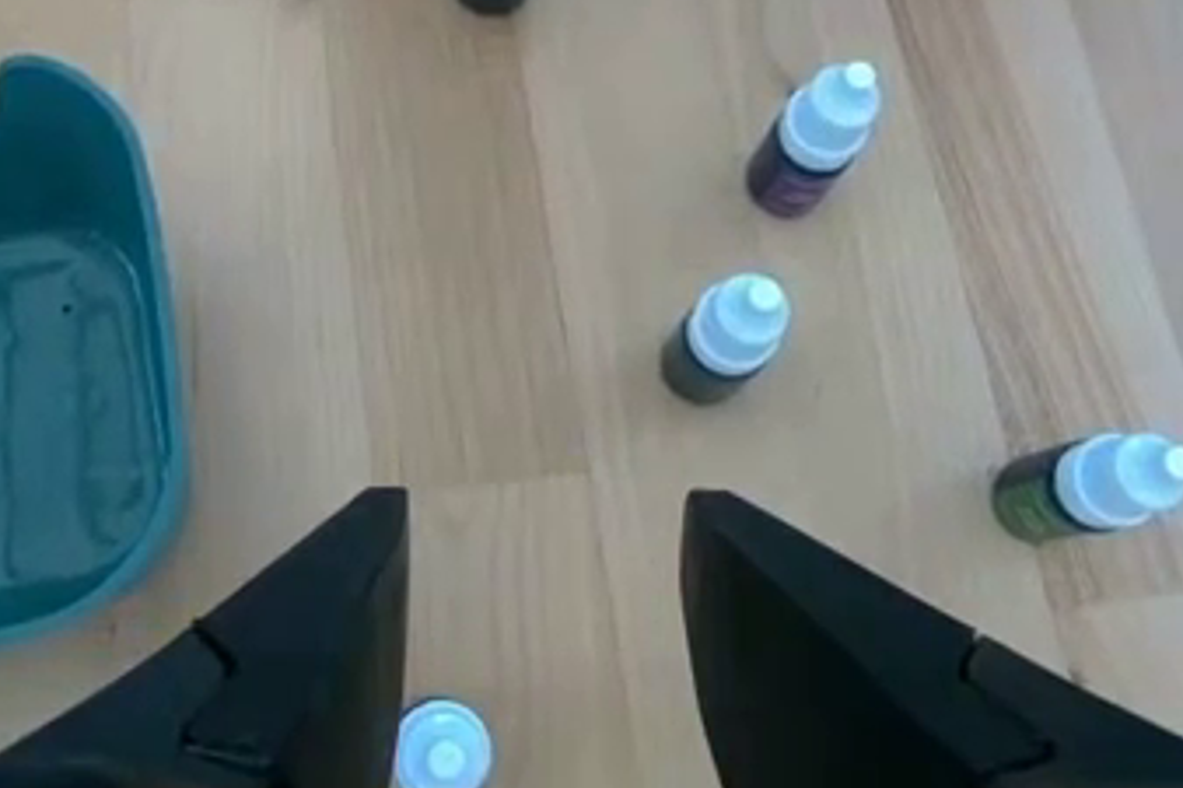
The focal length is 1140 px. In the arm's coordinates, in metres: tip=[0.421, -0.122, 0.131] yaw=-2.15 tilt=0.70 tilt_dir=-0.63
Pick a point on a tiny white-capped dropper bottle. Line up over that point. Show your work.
Tiny white-capped dropper bottle: pixel (442, 747)
Where the gripper would land: (463, 652)
Gap right in the picture ~ -0.005 m
Gap up in the picture ~ -0.019 m
Picture right, in the arm's axes = (cos(yaw), sin(yaw)) = (cos(-2.15), sin(-2.15)) = (-0.547, -0.837)
Picture up, in the arm's axes = (-sin(yaw), cos(yaw)) = (0.837, -0.547)
Move = gap right * picture right + gap up * picture up = -0.005 * (-0.547, -0.837) + (-0.019) * (0.837, -0.547) = (-0.013, 0.015) m
Target = tip + move = (0.421, -0.122) + (-0.013, 0.015) = (0.408, -0.107) m
Distance to move = sqrt((-0.013)**2 + 0.015**2) = 0.01985 m
Lined up before moving (within 0.02 m)? 0.01985 < 0.02, so yes
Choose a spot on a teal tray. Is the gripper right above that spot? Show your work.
Teal tray: pixel (64, 457)
Where the gripper would land: (463, 652)
Gap right in the picture ~ -0.086 m
Gap up in the picture ~ 0.040 m
Picture right, in the arm's axes = (cos(yaw), sin(yaw)) = (cos(-2.15), sin(-2.15)) = (-0.547, -0.837)
Picture up, in the arm's axes = (-sin(yaw), cos(yaw)) = (0.837, -0.547)
Move = gap right * picture right + gap up * picture up = -0.086 * (-0.547, -0.837) + 0.040 * (0.837, -0.547) = (0.081, 0.050) m
Target = tip + move = (0.421, -0.122) + (0.081, 0.050) = (0.502, -0.072) m
Distance to move = sqrt(0.081**2 + 0.050**2) = 0.095 m
Lined up (within 0.02 m)? 0.095 >= 0.02, so no
